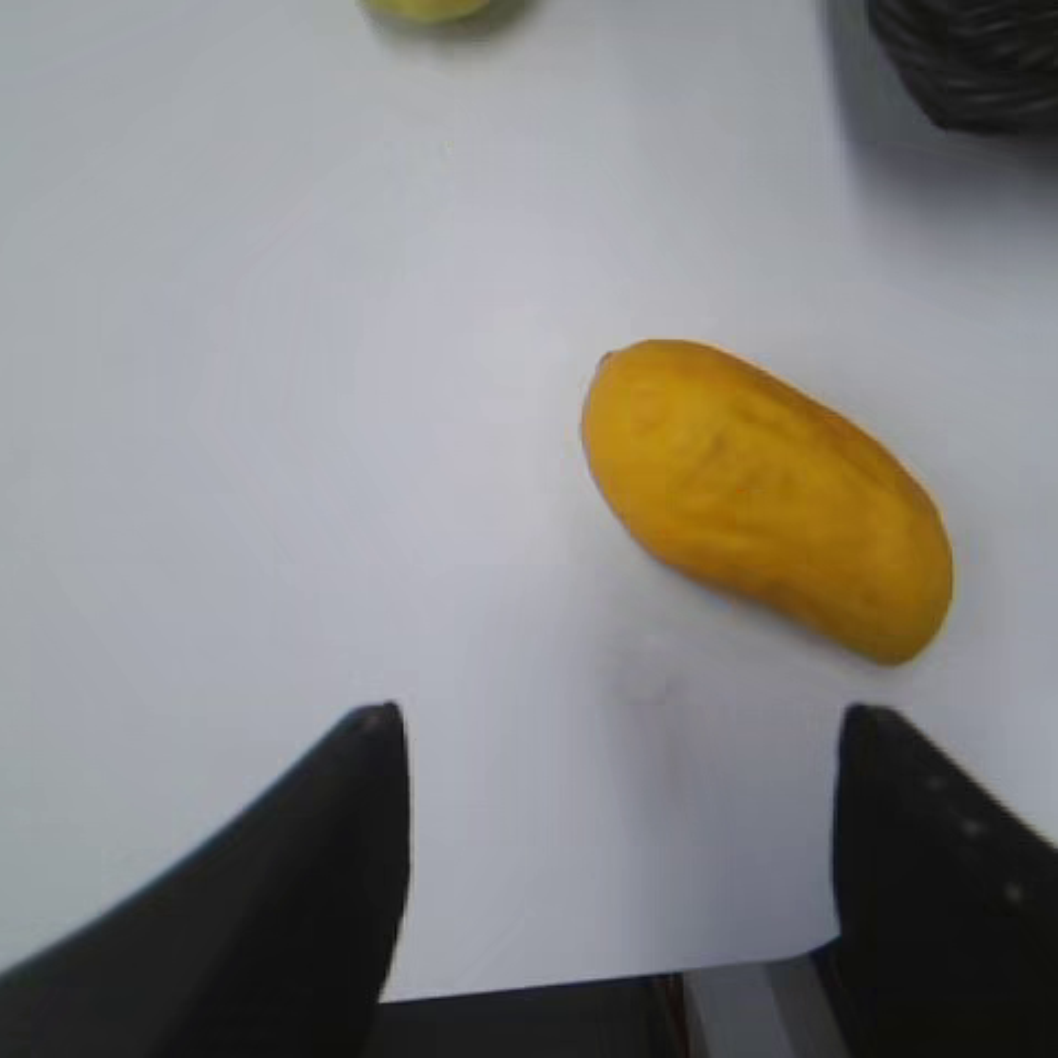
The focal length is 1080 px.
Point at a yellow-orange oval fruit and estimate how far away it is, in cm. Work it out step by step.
Position in the image: (739, 479)
Edges: (588, 404), (951, 585)
Apparent span = √((951 − 588)² + (585 − 404)²) = 406 px
Real span ≈ 11.3 cm
Depth = focal length × real span / apparent span = 1080 × 11.3 / 406 = 30.1 cm
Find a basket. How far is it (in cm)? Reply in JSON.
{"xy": [984, 65], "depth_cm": 24.4}
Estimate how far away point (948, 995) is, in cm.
8.5
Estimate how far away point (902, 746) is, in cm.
10.6
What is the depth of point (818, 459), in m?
0.294
